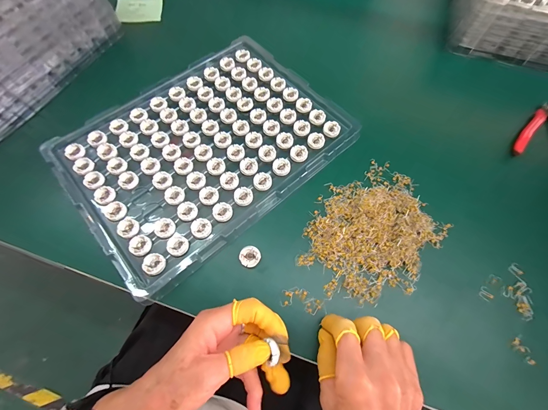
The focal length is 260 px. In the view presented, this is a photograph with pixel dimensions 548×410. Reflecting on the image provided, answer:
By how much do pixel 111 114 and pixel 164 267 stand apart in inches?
9.41

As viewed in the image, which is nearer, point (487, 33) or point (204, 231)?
point (204, 231)

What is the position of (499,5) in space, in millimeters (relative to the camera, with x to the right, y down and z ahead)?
(328, -291, 383)

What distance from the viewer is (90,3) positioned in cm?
39.8

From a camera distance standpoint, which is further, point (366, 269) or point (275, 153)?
point (275, 153)

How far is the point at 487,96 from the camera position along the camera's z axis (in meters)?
0.478

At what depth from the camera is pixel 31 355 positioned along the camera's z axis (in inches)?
37.22

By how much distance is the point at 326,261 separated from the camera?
0.983 feet

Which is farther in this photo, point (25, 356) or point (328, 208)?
point (25, 356)

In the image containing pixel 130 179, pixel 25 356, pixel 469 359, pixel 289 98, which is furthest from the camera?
pixel 25 356

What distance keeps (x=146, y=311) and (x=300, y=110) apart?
40.0 centimetres

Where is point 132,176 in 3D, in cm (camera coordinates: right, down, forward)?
(-18.0, -3.6, 33.3)

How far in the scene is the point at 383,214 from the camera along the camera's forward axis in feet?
1.025

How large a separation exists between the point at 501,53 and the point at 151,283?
0.621 meters

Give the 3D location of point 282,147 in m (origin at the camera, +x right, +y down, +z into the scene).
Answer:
(0.012, -0.077, 0.355)

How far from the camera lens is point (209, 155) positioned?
13.67 inches

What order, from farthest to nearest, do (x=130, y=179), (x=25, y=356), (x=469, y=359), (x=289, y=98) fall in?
(x=25, y=356), (x=289, y=98), (x=130, y=179), (x=469, y=359)

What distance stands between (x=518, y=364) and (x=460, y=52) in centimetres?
45.4

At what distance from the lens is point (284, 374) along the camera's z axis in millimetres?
243

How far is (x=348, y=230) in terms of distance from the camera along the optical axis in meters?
0.304

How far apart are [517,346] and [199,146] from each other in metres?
0.423

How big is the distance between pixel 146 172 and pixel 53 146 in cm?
13.4

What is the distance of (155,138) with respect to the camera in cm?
35.6
